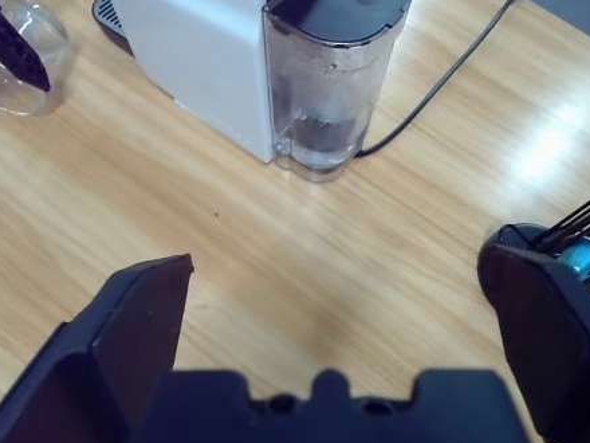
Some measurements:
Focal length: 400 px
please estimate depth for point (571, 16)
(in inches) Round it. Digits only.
65

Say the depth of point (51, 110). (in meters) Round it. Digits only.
0.45

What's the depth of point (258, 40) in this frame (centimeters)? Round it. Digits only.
29

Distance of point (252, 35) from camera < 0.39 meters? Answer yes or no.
Yes.

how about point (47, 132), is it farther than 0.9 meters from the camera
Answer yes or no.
No.

